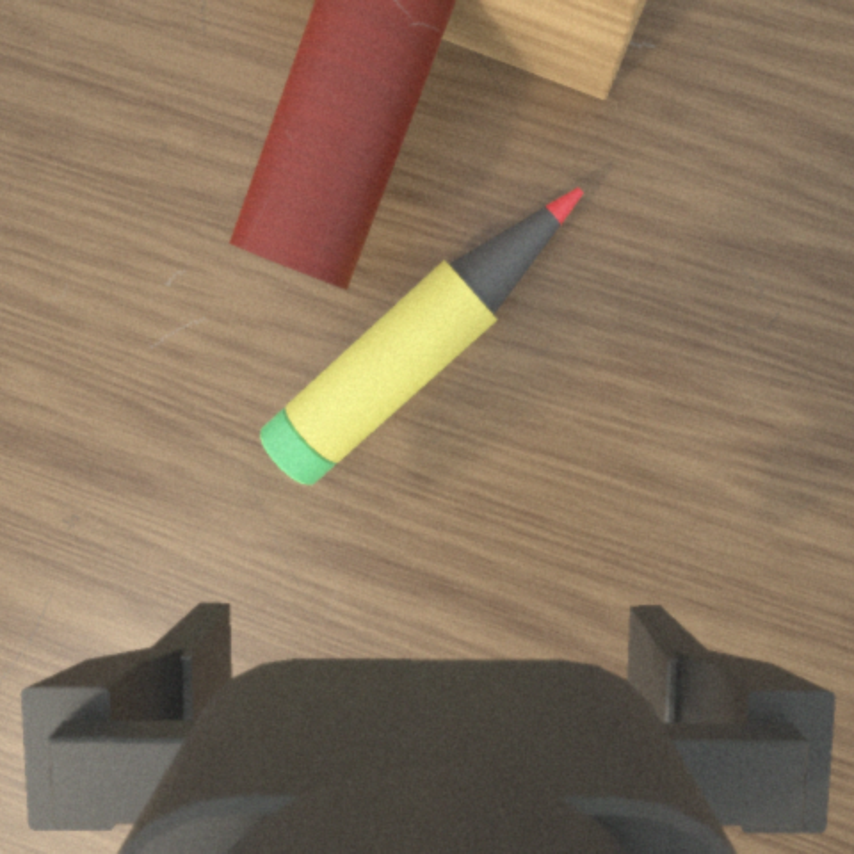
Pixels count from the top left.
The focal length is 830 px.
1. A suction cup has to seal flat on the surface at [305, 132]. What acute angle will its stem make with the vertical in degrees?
10°.
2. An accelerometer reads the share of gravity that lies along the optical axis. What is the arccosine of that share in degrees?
9°.
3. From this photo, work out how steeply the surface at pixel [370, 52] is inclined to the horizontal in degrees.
19°.
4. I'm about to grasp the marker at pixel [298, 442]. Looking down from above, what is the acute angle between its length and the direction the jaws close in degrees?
42°.
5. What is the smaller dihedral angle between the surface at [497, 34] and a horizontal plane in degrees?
90°.
